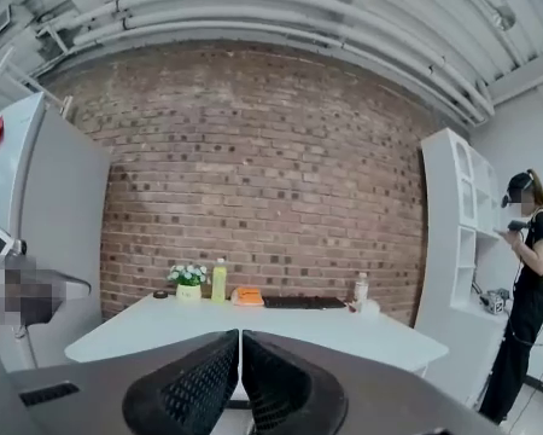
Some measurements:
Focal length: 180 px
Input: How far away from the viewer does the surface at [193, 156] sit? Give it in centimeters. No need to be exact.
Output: The range from the camera to the surface at [193, 156] is 93cm.
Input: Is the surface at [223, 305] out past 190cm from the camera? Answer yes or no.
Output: no
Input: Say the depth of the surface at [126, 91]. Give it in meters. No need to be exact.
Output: The surface at [126, 91] has a depth from the camera of 0.89m.
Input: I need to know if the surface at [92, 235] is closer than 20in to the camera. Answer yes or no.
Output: no
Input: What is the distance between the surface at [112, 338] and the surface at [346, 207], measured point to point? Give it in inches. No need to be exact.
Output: The surface at [346, 207] lies at a distance from the surface at [112, 338] of about 49in.
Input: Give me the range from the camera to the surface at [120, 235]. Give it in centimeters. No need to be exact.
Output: The depth of the surface at [120, 235] is 80cm.
